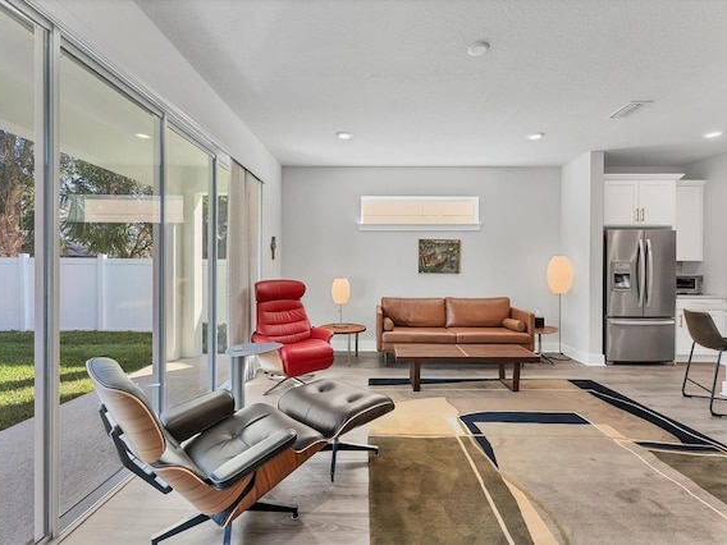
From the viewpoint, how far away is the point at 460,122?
3751mm

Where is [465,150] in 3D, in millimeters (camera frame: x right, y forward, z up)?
(1311, 4670, 1566)

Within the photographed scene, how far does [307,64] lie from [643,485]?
3.44 m

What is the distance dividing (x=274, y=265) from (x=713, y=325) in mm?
4767

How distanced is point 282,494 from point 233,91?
3.05 m

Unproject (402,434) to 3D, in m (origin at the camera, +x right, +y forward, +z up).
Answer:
(0.29, 2.72, -1.20)

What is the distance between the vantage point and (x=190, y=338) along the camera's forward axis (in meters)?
3.55

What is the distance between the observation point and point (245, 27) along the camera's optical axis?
2.29 meters

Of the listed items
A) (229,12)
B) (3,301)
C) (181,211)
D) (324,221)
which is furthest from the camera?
(324,221)

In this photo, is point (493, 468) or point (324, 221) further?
point (324, 221)

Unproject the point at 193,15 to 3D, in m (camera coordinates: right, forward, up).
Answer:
(-1.00, 2.20, 1.52)

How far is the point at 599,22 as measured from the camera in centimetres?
219

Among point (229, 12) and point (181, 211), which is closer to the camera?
point (229, 12)

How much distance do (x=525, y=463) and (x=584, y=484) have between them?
1.08 ft

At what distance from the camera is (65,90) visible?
2002 mm

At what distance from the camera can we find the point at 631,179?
15.7ft

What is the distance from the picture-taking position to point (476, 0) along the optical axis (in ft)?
6.66

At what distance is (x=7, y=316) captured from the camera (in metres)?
1.68

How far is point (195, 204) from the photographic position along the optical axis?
143 inches

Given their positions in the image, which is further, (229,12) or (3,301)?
(229,12)

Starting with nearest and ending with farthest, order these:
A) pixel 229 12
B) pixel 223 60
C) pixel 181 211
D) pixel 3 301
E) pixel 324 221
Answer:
pixel 3 301 → pixel 229 12 → pixel 223 60 → pixel 181 211 → pixel 324 221

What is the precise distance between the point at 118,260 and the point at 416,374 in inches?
106

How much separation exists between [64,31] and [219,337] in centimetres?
266
